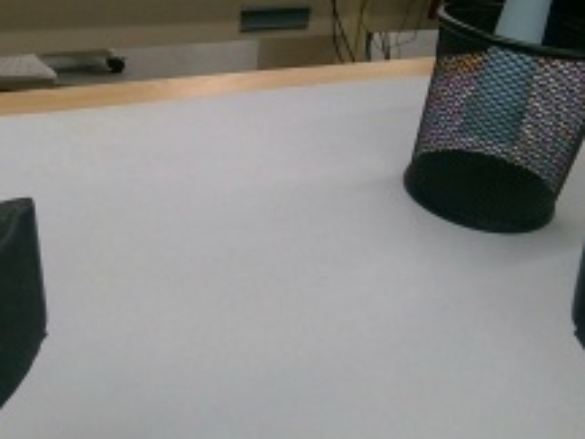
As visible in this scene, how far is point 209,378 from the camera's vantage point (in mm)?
208

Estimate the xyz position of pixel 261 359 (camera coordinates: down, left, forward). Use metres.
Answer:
(0.051, 0.012, 0.219)

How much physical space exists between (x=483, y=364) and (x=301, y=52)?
1.549 metres

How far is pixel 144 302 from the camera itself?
0.236 m

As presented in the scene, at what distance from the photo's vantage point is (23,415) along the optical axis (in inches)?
7.25

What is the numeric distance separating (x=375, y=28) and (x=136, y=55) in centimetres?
89.5

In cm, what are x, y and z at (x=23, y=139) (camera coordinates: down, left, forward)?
(-4.8, 16.3, 34.1)

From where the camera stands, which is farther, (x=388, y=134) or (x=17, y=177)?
(x=388, y=134)

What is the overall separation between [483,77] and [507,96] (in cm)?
1.4

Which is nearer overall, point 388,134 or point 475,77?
point 475,77

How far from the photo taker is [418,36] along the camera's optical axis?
179.0cm

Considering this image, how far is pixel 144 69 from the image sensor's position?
2.100 meters

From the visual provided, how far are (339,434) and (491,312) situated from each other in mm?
97

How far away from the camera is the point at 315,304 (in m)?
0.249

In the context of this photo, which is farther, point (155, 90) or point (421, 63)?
point (421, 63)

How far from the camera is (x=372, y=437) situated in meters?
0.197

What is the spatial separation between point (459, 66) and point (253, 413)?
0.188m

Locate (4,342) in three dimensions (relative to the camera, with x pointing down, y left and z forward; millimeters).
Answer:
(17, 39, 77)

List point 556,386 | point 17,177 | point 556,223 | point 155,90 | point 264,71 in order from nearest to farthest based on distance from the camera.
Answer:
point 556,386 → point 17,177 → point 556,223 → point 155,90 → point 264,71

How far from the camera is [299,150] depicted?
0.369m

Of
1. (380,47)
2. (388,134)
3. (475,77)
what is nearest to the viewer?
(475,77)

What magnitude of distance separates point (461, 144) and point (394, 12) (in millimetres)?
1528

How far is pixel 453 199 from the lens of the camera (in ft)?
1.027
